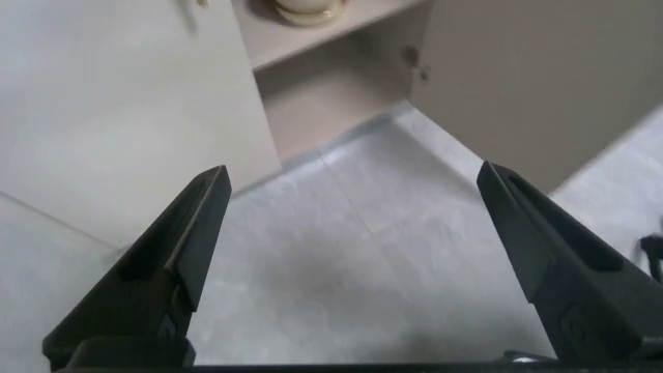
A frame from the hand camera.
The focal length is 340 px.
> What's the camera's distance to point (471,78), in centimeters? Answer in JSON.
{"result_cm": 67}
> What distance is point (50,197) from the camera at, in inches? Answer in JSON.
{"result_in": 22}
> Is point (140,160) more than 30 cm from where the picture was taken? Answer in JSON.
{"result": true}
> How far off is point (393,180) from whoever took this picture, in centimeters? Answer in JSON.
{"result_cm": 90}
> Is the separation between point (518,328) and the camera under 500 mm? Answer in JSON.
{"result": false}
